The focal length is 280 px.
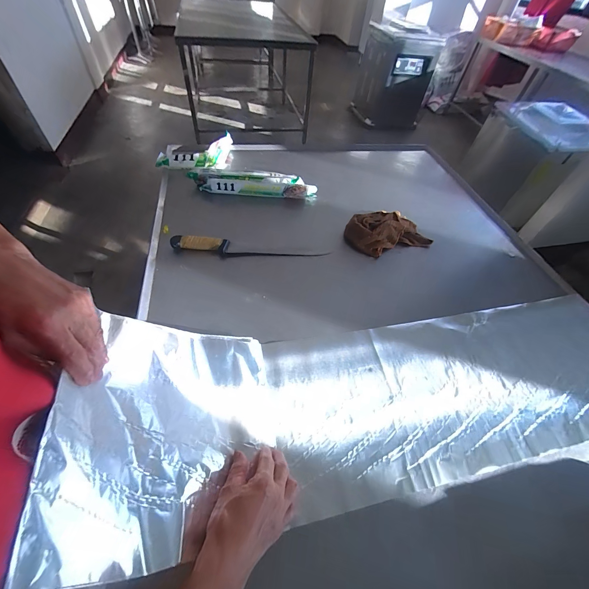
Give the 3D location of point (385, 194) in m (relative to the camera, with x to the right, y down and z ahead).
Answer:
(0.319, -0.352, 0.991)

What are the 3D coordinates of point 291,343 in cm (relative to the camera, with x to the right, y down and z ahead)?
(-0.6, 10.3, 59.8)

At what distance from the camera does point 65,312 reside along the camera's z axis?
0.918ft

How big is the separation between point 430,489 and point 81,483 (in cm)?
47.7

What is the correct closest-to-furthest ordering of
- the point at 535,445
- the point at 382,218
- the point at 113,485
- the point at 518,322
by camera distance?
the point at 113,485
the point at 535,445
the point at 518,322
the point at 382,218

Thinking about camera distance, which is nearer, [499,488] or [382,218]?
[499,488]

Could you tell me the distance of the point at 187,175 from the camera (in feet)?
3.024

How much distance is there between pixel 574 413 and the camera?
1.778 feet

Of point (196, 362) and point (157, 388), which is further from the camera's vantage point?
point (196, 362)

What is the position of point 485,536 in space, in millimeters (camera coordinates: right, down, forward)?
(303, 385, 447)

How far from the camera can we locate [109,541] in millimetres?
252

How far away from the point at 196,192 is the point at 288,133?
78.58 inches

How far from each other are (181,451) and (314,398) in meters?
0.247

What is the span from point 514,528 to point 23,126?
3.086 meters

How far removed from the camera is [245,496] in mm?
340

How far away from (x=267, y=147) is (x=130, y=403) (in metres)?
1.035

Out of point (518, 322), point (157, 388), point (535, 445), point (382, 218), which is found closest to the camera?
point (157, 388)

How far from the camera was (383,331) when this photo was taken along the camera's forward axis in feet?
2.089

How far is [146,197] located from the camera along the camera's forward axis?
88.99 inches

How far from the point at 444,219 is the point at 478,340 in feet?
1.514

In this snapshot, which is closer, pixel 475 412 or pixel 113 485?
pixel 113 485

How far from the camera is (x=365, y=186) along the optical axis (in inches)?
40.38

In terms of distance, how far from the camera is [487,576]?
0.416 meters
